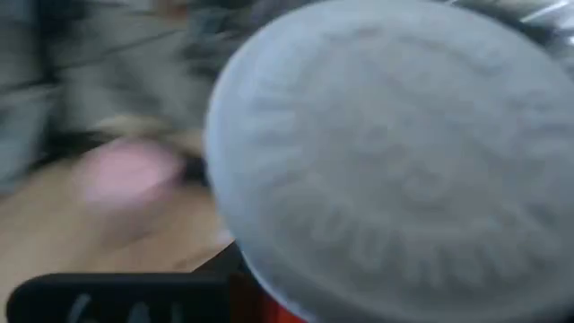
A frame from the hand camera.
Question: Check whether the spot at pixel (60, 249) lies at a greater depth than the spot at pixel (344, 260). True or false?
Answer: True.

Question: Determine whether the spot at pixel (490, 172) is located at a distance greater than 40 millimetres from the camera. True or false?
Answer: True.

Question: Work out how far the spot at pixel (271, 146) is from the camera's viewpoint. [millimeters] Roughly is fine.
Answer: 65

